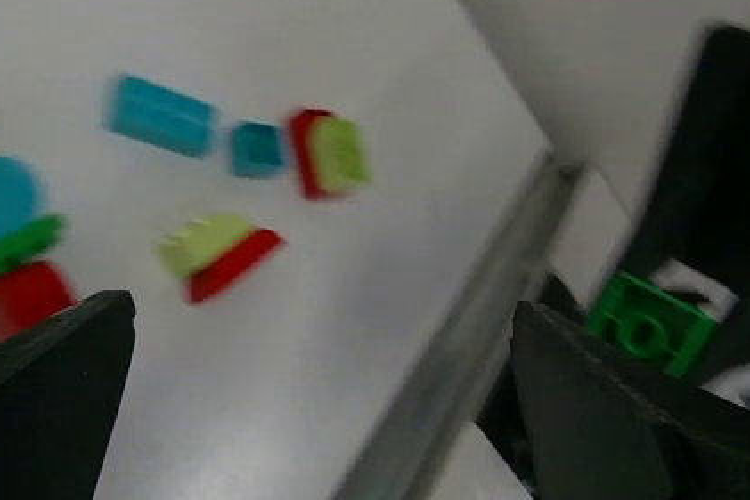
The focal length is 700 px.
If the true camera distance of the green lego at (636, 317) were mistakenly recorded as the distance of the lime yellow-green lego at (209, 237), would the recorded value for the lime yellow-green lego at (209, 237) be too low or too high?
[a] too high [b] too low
[b] too low
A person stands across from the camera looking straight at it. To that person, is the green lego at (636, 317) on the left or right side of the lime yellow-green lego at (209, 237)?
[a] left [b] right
[a] left
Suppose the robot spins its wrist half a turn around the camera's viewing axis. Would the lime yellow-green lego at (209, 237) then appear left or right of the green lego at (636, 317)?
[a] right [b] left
[a] right
